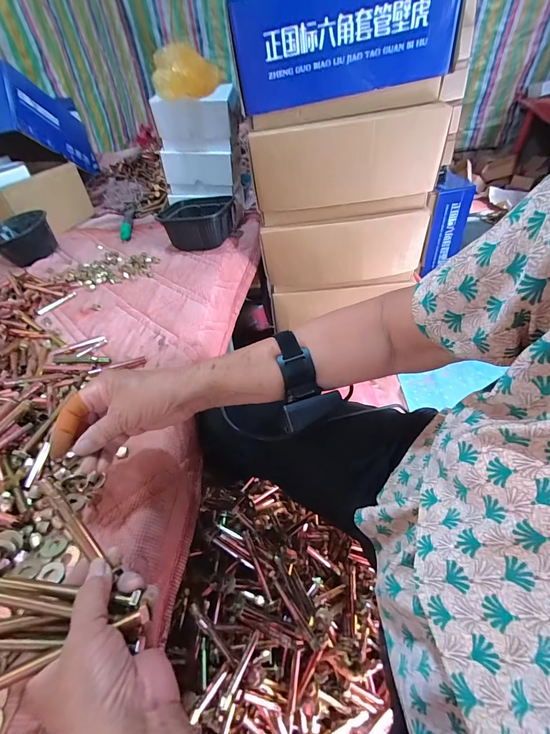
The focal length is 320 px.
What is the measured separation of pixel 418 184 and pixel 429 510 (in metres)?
0.67

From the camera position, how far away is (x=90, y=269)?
745 millimetres

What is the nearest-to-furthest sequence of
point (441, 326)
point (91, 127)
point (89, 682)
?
1. point (89, 682)
2. point (441, 326)
3. point (91, 127)

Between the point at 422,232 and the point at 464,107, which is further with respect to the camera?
the point at 464,107

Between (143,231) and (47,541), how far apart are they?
2.676ft

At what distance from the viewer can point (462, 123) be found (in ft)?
6.50

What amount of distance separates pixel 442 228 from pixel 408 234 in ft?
2.33

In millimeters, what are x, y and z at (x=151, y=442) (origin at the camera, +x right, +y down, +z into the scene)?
(-157, 96, 408)

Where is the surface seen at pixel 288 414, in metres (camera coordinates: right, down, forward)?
(0.014, 0.050, 0.342)

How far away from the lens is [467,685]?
0.687ft

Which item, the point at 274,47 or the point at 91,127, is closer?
the point at 274,47

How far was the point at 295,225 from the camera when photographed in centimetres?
74.7

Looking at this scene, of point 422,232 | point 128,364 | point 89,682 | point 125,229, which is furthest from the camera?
point 125,229

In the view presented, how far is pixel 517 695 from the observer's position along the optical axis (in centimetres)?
18.8

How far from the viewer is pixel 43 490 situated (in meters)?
0.36

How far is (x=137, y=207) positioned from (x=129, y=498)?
3.277ft

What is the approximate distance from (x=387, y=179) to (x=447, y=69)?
0.20 metres

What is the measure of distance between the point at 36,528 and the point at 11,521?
24 millimetres

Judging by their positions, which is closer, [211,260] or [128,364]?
[128,364]

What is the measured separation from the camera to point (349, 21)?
0.54m

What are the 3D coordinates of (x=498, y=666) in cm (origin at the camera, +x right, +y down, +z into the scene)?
(14.1, 18.9, 20.4)

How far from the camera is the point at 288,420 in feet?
1.12

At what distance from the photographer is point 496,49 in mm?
1803
